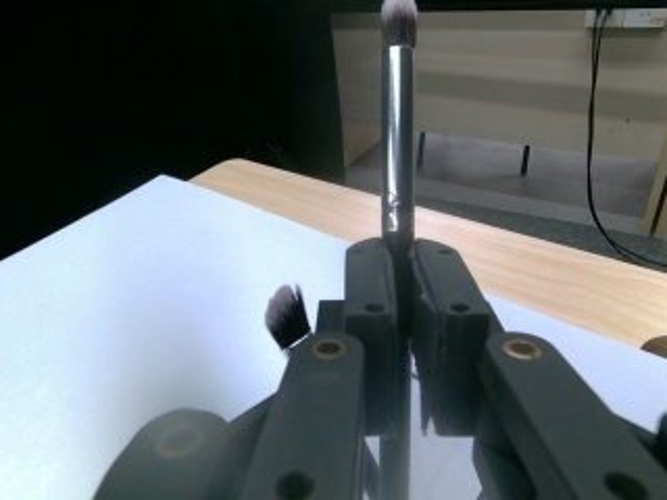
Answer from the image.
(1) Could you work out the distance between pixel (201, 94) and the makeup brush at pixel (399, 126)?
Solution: Approximately 95.5 cm
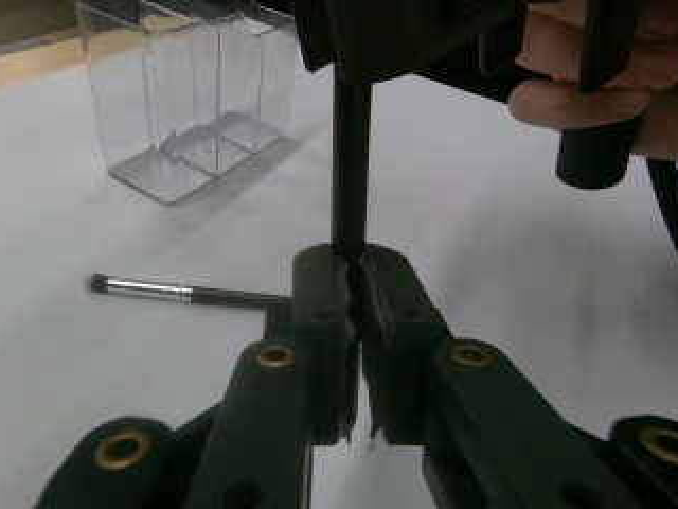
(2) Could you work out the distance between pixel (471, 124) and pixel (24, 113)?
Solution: Approximately 36.6 cm
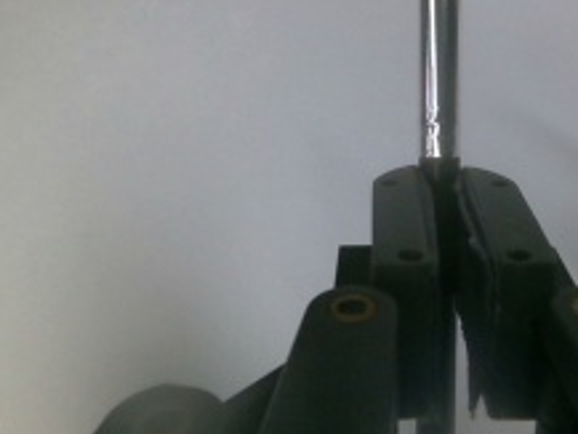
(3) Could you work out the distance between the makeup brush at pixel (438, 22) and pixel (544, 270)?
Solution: Approximately 3.9 cm
